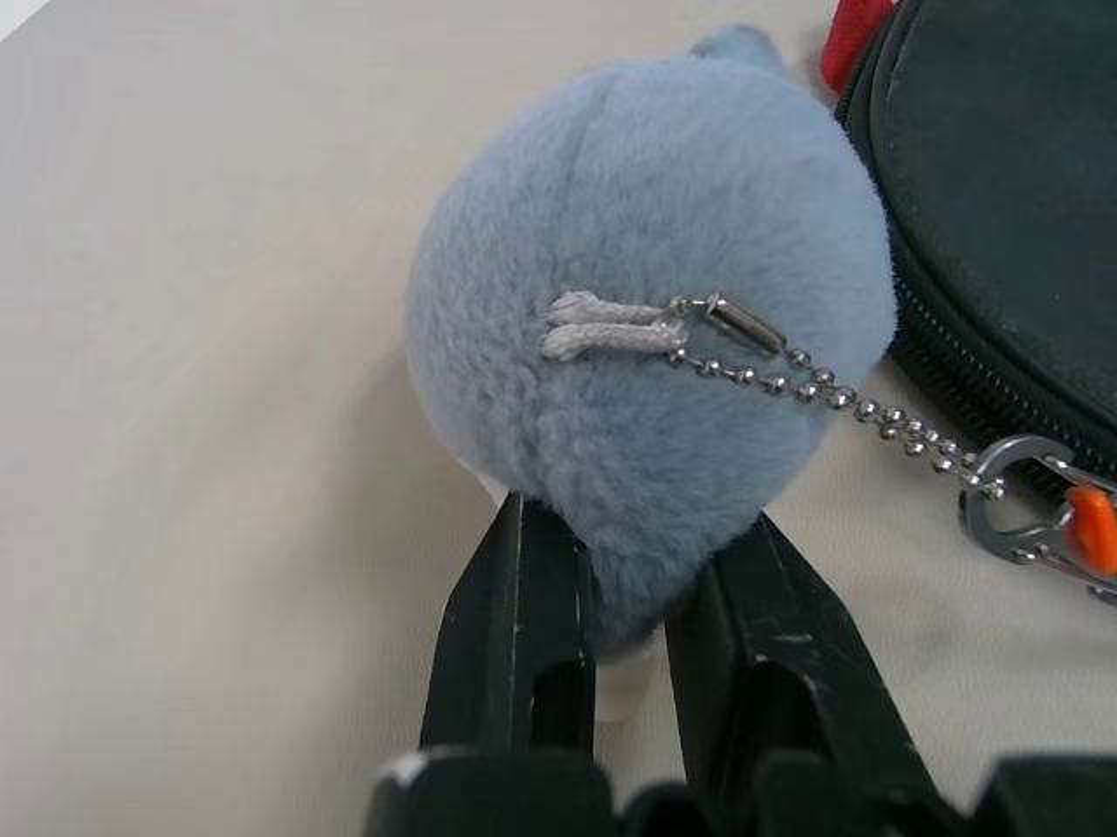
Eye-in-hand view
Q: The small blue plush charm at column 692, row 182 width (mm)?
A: 56 mm
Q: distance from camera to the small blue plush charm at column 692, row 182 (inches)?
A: 3 in
